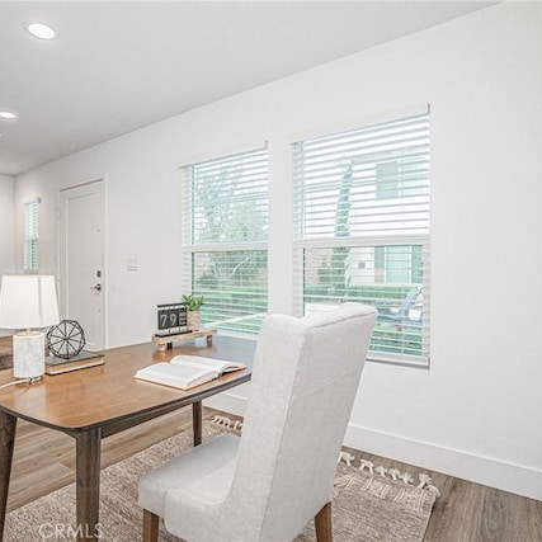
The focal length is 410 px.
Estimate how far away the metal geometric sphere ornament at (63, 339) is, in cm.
174.4
